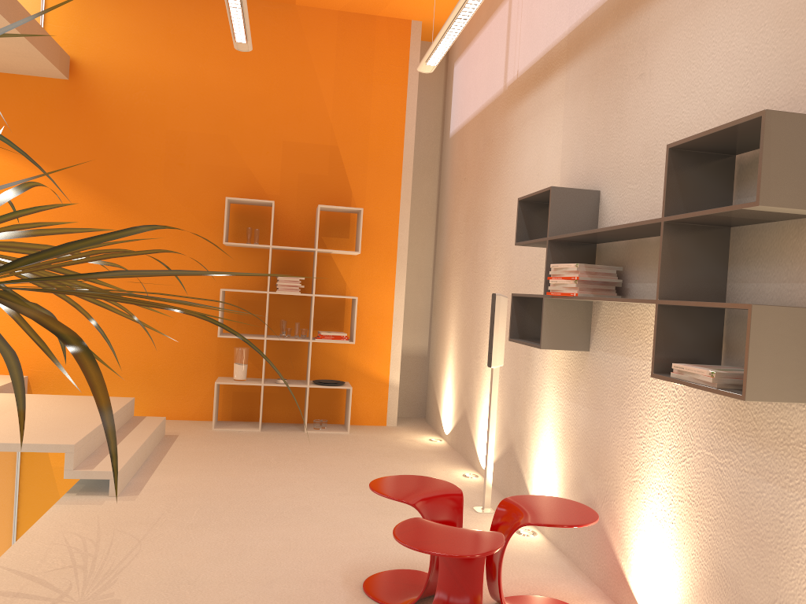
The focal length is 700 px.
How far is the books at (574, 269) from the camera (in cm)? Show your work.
Endpoints: (551, 269), (621, 270)
Real size: about 32.1 cm
Size in pixels = sqrt((621 - 551)^2 + (270 - 269)^2) = 70 px
Distance = focal length * real size / size in pixels = 700 * 32.1 / 70 = 321.0 cm
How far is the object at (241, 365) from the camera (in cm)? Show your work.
Endpoints: (241, 347), (240, 380)
Real size: about 29.4 cm
Size in pixels = sqrt((241 - 240)^2 + (380 - 347)^2) = 33 px
Distance = focal length * real size / size in pixels = 700 * 29.4 / 33 = 623.6 cm
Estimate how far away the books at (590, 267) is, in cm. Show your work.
Endpoints: (550, 266), (622, 267)
Real size: about 32.7 cm
Size in pixels = sqrt((622 - 550)^2 + (267 - 266)^2) = 72 px
Distance = focal length * real size / size in pixels = 700 * 32.7 / 72 = 317.9 cm
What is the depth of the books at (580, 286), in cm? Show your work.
Endpoints: (550, 283), (619, 286)
Real size: about 31.4 cm
Size in pixels = sqrt((619 - 550)^2 + (286 - 283)^2) = 69 px
Distance = focal length * real size / size in pixels = 700 * 31.4 / 69 = 318.6 cm
